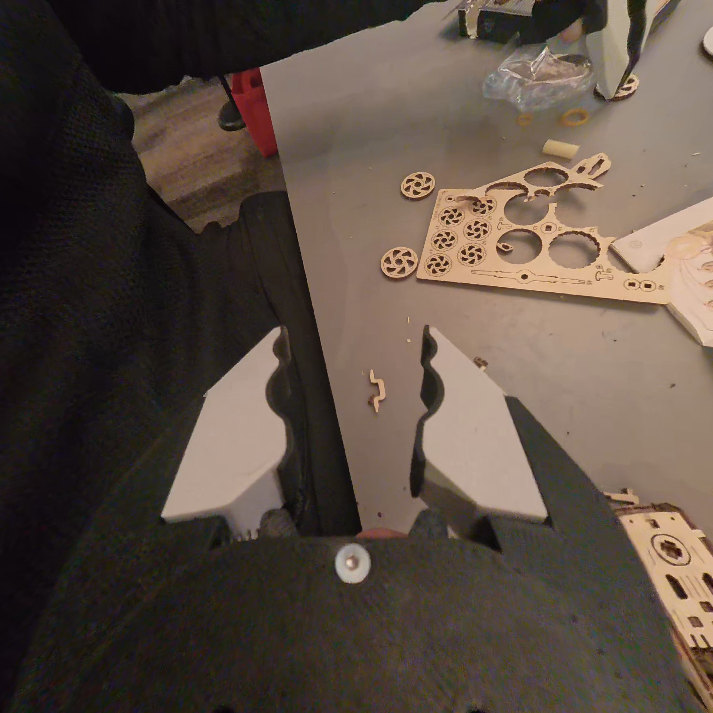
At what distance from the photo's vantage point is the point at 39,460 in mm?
129

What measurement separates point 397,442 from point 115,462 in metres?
0.16

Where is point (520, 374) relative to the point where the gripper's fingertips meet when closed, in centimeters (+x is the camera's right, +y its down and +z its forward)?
(11.3, 2.7, 5.5)

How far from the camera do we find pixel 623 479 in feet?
0.57

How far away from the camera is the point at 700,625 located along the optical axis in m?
0.12

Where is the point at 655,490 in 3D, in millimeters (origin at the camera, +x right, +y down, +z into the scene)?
(169, 76, 169)

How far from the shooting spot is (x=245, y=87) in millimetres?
1215

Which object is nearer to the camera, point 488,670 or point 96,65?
point 488,670

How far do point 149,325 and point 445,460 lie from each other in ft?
0.63

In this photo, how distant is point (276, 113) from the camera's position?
380 millimetres

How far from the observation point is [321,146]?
34.0 cm

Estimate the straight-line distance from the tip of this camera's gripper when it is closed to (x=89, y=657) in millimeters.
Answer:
130

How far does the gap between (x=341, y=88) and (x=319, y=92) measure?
29mm

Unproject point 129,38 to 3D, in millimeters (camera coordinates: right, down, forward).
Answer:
(-186, -261, 245)

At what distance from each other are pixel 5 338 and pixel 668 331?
1.177ft

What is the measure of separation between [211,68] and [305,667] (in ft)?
1.36

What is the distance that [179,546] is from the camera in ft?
0.18

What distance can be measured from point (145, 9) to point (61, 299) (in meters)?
0.26

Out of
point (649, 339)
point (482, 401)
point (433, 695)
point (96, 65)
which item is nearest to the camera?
point (433, 695)

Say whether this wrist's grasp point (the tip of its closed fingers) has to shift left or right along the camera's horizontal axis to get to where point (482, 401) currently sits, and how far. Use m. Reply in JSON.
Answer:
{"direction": "right", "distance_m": 0.037}

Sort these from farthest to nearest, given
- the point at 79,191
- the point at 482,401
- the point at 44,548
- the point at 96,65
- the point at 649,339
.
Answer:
1. the point at 96,65
2. the point at 649,339
3. the point at 79,191
4. the point at 44,548
5. the point at 482,401

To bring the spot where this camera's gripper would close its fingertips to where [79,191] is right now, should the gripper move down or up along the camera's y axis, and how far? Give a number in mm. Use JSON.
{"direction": "up", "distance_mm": 73}

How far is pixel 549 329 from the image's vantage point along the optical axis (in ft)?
0.70

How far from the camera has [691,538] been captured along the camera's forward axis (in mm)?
140

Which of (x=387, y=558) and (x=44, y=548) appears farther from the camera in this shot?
(x=44, y=548)

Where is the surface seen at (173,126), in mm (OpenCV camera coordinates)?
(-1076, -1353, 1757)

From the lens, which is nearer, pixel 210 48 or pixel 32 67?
pixel 32 67
